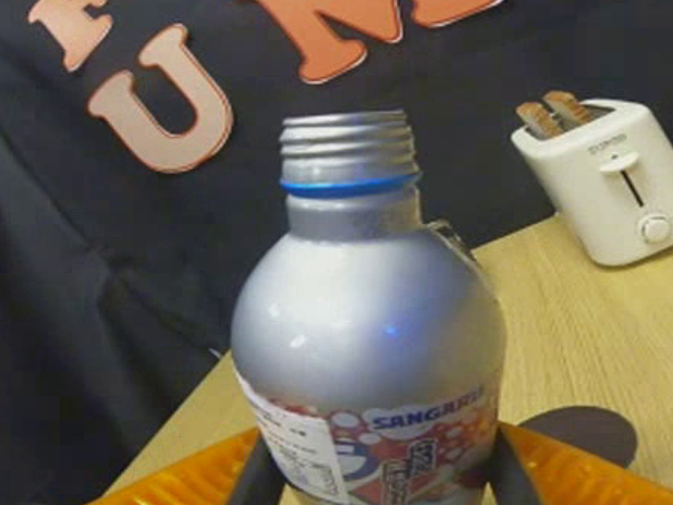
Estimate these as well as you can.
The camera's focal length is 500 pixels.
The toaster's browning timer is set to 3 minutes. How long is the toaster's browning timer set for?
3 minutes
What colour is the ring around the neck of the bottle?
The ring is blue.
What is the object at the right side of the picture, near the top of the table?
A toaster
what is distance of the printed label seen at (393, 482) to the camera
Approx. 4.3 inches
Could you estimate how far the point at (241, 470) is from the camera?
Approx. 4.6 inches
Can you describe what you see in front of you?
An open silver metal bottle stands close to the camera between orange gripper fingers, with a toaster holding bread on a wooden table behind it and large letters on a dark cloth backdrop.
